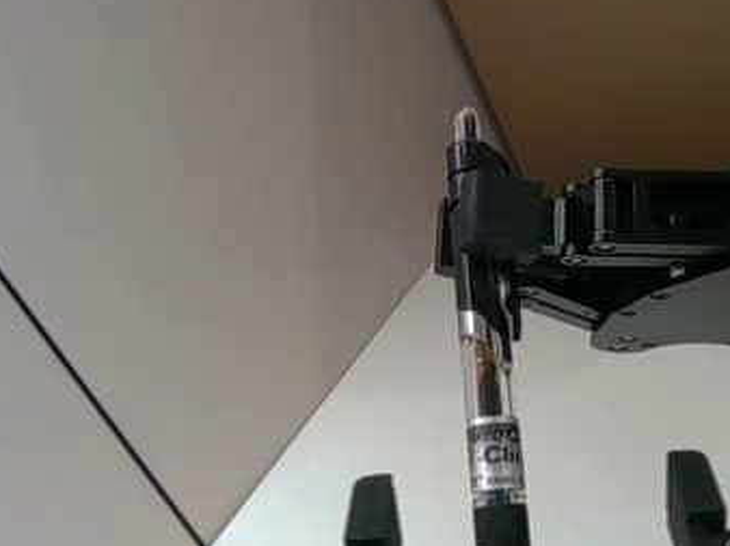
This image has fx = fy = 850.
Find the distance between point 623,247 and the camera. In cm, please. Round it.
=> Looks like 18 centimeters.
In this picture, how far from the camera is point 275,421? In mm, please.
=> Depth: 648 millimeters.
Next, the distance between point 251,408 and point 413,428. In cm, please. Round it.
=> 12 centimeters
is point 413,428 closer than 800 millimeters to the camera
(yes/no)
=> Yes
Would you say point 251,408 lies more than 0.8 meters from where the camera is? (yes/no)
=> No
